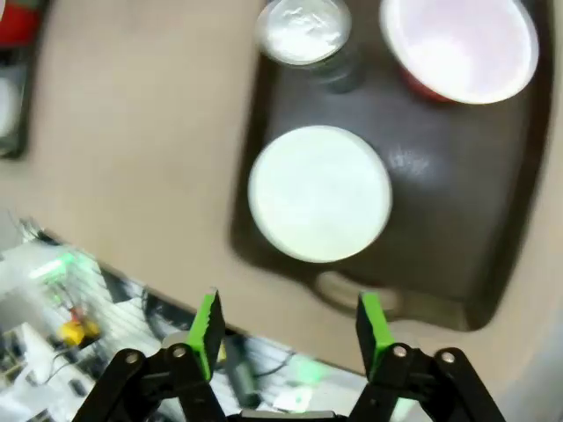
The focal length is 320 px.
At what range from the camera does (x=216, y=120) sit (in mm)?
330

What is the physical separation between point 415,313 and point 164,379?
263 mm

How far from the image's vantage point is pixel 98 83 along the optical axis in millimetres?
368

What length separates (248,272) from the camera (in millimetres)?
361

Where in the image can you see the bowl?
[320,192]

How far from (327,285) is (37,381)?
1289 millimetres

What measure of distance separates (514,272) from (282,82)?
1.010 ft

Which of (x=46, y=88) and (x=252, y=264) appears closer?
(x=252, y=264)

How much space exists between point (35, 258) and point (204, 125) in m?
0.64

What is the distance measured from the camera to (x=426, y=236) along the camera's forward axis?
0.953 ft

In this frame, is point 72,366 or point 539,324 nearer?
point 539,324

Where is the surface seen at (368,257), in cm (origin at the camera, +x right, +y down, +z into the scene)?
(8.3, 3.9, 31.3)

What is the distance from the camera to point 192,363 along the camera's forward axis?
0.10 meters

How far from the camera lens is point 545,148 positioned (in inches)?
8.51

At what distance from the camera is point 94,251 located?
445 millimetres

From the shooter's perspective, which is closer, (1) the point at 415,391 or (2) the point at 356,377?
(1) the point at 415,391

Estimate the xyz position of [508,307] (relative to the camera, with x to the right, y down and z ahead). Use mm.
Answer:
(239, 96, 276)

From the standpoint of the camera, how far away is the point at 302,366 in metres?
0.53
